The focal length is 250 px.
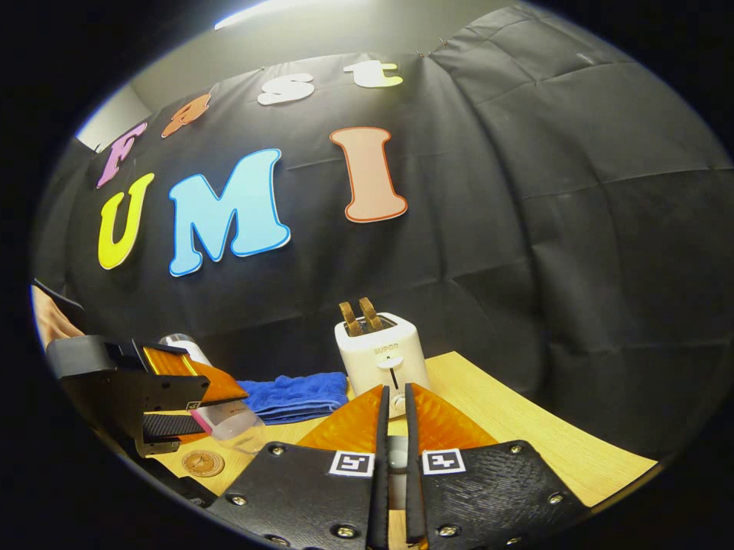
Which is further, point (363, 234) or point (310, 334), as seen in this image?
point (363, 234)

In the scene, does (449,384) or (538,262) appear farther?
(538,262)

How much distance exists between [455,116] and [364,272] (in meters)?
0.63

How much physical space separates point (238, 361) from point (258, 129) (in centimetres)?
72.5

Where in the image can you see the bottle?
[228,418]

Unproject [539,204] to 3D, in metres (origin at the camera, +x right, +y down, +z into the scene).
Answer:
(0.375, -0.184, 0.423)

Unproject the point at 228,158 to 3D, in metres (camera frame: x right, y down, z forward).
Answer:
(-0.395, -0.365, 0.530)

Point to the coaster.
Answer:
(203, 461)

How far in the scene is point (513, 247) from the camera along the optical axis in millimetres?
496

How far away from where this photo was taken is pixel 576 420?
28.5cm

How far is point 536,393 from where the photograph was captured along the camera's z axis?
0.44 metres

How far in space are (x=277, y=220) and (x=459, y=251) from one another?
1.476ft

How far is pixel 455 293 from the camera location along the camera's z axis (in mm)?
581

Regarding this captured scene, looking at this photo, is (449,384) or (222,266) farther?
(222,266)

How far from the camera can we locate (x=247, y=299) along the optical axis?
510 mm

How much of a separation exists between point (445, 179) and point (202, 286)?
69.8 centimetres

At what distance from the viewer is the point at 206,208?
503mm

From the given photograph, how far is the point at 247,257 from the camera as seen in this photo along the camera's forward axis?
1.680 ft

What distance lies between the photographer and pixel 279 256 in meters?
0.53
